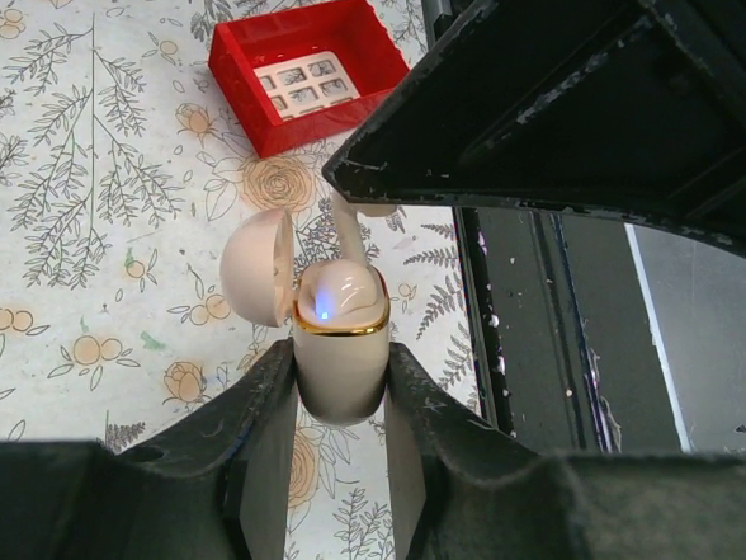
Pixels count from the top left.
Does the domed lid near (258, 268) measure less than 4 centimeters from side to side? yep
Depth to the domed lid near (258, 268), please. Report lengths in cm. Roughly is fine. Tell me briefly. 11 centimeters from the camera.
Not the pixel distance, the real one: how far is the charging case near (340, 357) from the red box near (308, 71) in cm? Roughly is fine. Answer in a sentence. My estimate is 26 centimeters.
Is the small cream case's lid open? Yes, it's open.
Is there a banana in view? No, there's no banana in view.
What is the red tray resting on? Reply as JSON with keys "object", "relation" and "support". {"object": "red tray", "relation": "on", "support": "floral-patterned surface"}
